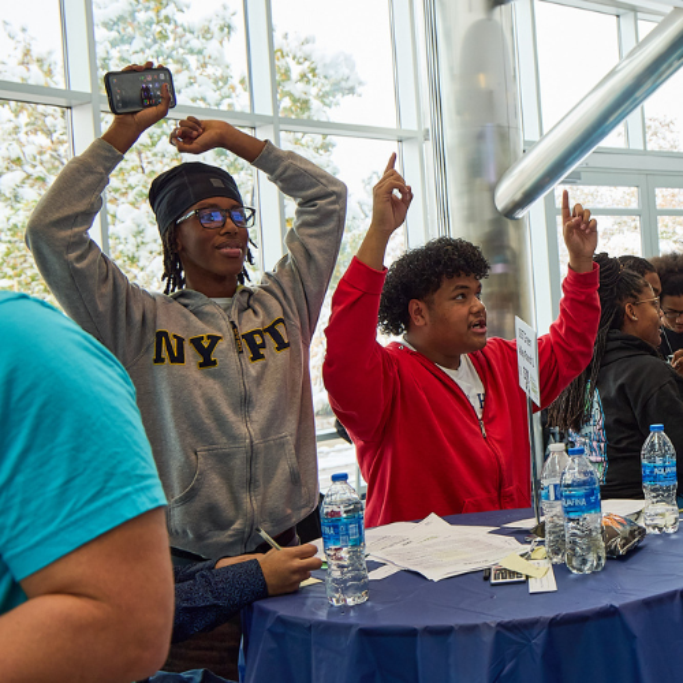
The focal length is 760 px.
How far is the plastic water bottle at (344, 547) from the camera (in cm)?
143.0
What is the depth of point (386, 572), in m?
1.52
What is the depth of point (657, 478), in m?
1.78
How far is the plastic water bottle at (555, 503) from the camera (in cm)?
161.0
